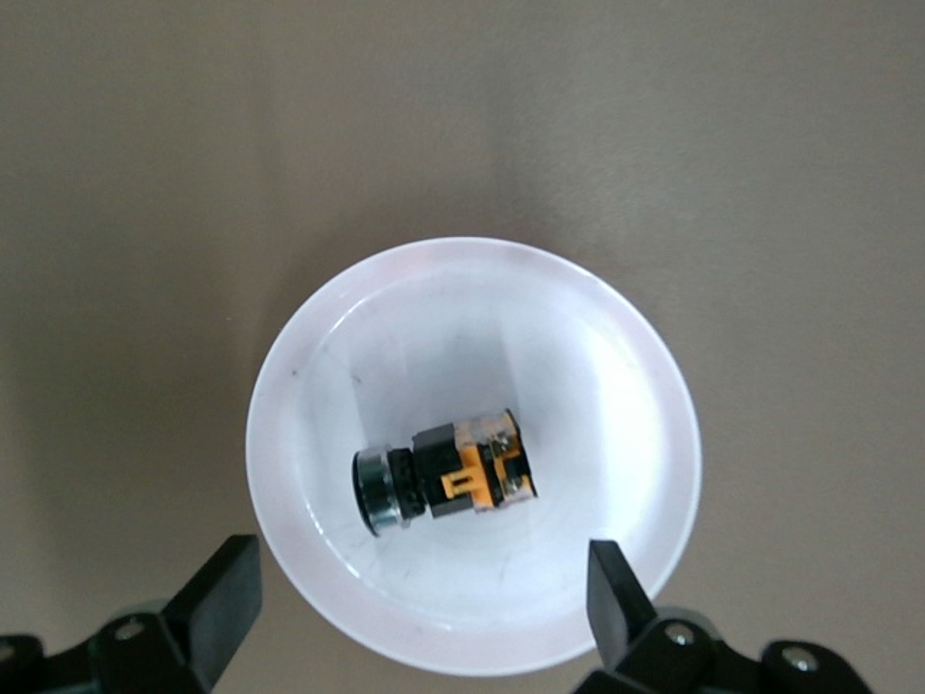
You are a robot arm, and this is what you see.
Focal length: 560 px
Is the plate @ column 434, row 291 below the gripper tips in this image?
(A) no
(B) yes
A
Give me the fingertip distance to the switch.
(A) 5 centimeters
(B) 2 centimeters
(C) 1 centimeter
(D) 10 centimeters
A
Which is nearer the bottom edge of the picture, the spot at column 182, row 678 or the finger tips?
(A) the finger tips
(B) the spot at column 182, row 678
B
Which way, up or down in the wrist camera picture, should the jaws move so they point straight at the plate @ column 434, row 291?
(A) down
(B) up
B
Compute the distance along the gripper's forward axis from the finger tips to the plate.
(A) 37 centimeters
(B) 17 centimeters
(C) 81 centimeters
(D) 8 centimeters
D
